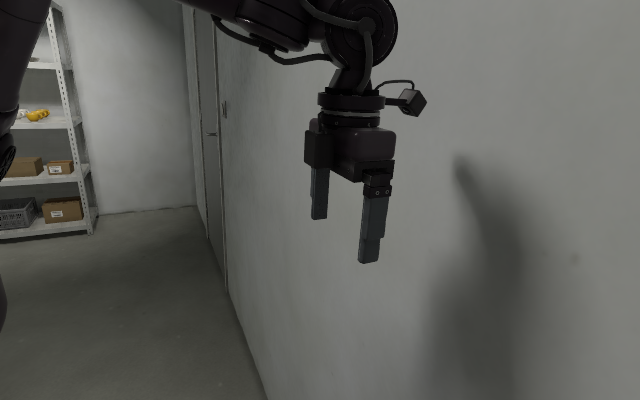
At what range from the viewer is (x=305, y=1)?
29.3 cm

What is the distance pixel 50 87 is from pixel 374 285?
342.3 cm

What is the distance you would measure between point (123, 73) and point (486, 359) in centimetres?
352.9

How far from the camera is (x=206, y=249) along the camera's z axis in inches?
110.79

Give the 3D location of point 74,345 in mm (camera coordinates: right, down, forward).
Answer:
(-1270, 753, 1782)

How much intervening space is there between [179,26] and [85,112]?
1.129 meters

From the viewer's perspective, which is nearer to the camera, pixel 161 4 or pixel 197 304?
pixel 197 304

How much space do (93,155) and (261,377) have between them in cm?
268.0

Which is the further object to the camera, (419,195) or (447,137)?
(419,195)

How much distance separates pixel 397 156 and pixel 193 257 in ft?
8.110

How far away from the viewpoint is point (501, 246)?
1.258 feet

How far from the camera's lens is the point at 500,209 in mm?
380

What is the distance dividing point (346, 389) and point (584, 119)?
71.9 cm

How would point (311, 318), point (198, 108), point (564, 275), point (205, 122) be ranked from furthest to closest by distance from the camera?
point (198, 108) > point (205, 122) > point (311, 318) > point (564, 275)

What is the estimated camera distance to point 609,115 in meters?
0.280

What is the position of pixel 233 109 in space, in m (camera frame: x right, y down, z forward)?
(-0.395, -0.413, 1.572)

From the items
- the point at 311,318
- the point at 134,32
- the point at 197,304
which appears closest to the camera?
the point at 311,318

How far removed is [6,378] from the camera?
1.577 metres

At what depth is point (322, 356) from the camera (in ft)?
2.939

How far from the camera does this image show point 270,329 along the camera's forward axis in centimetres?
136.2

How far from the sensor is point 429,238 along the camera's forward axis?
1.597ft

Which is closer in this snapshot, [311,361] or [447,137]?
[447,137]

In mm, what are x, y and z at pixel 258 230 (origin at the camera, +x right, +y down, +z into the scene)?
(-246, 122, 1377)
